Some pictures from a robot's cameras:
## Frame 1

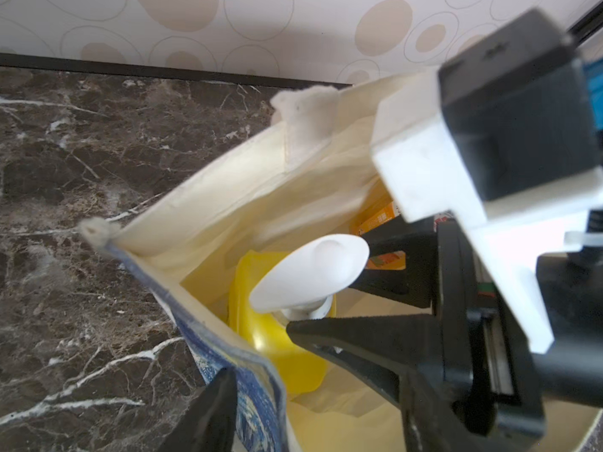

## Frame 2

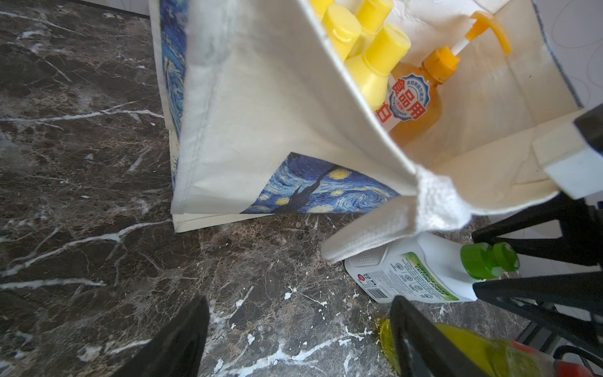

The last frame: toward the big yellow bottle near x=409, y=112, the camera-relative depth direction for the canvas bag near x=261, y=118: farther
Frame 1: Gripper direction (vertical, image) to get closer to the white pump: up.
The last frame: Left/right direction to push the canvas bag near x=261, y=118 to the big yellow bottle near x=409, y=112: right.
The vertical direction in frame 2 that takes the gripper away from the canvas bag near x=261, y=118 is down.
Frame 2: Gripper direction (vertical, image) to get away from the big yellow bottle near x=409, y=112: down.
